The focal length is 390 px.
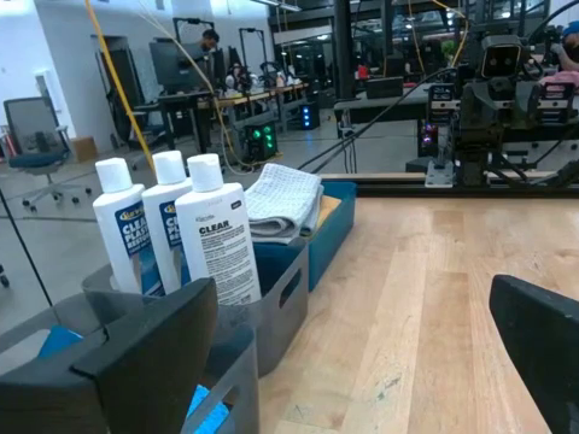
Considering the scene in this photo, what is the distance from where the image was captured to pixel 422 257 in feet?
1.68

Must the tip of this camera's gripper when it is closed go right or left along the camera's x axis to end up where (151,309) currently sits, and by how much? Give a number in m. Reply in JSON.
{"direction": "left", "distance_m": 0.047}

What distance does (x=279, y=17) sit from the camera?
4.90 meters

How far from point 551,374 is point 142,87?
547.9 cm

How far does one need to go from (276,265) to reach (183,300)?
1.160 feet

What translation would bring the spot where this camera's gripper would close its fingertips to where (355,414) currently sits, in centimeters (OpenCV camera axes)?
(3.3, 13.0, 18.4)

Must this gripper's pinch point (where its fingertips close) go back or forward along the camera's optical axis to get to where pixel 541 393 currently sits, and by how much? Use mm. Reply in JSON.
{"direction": "back", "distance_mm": 26}

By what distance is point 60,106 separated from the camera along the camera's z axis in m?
5.24

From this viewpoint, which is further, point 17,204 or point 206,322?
point 17,204

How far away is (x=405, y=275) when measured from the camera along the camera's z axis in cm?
47.4

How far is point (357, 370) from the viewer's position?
0.34 m

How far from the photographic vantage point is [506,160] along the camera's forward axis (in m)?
0.69

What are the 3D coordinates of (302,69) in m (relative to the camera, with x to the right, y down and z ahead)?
(0.177, -1.967, 5.212)

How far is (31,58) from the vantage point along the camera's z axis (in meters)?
4.97

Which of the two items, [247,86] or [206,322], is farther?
[247,86]

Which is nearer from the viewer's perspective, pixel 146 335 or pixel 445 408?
pixel 146 335

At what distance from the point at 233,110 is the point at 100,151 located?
2.22 m

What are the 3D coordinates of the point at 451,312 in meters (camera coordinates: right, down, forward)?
(0.168, 0.099, 0.391)

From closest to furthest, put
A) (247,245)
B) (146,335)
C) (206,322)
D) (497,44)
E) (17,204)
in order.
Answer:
(146,335) → (206,322) → (247,245) → (497,44) → (17,204)

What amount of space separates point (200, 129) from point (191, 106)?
411 mm

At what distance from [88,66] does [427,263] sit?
241.92 inches

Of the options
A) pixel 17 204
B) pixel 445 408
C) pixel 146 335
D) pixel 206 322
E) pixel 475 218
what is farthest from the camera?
pixel 17 204

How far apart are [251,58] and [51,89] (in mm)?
2575

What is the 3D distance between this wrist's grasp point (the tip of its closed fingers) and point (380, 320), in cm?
31.1

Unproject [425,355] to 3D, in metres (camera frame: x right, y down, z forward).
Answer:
(0.122, 0.124, 0.341)

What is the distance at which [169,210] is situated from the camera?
1.281ft

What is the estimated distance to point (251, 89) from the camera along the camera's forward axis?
5129mm
